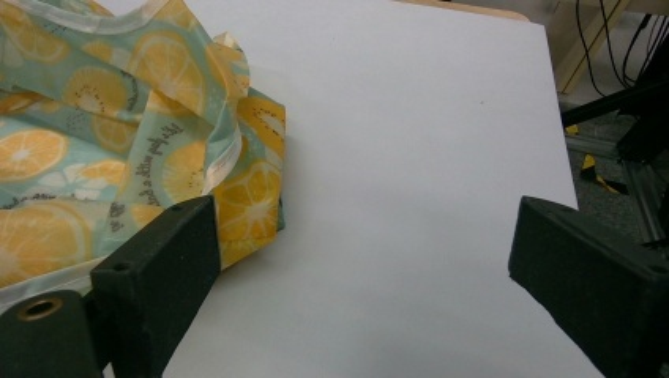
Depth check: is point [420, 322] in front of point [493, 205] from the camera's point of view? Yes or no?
Yes.
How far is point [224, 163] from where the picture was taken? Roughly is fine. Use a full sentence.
Point [224, 163] appears at a camera distance of 5 inches.
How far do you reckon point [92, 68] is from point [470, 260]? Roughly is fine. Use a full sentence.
Taking depth into account, point [92, 68] and point [470, 260] are 9 inches apart.
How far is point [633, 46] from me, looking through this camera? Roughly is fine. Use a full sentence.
Seen from the camera, point [633, 46] lies at a depth of 51 inches.
